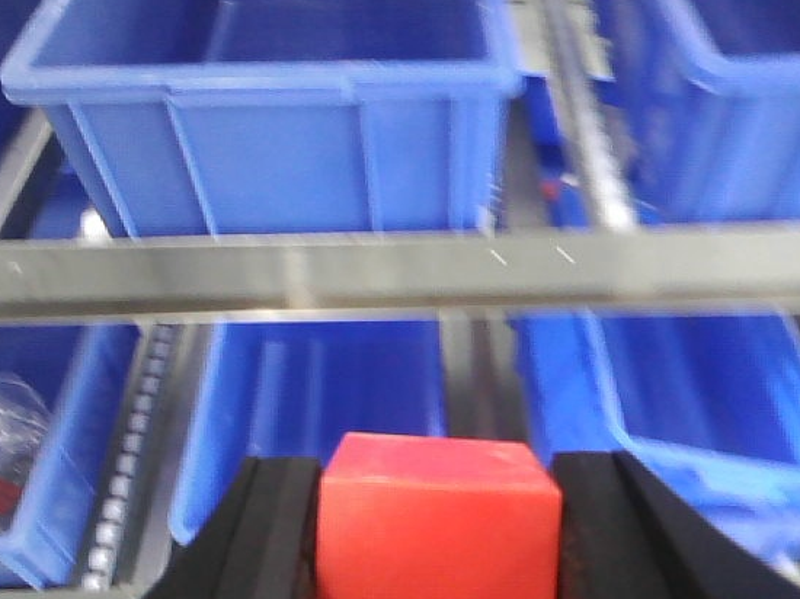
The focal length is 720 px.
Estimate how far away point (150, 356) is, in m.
1.228
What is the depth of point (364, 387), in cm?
116.5
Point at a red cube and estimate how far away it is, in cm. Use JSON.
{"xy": [437, 548], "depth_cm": 10.2}
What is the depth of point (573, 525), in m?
0.098
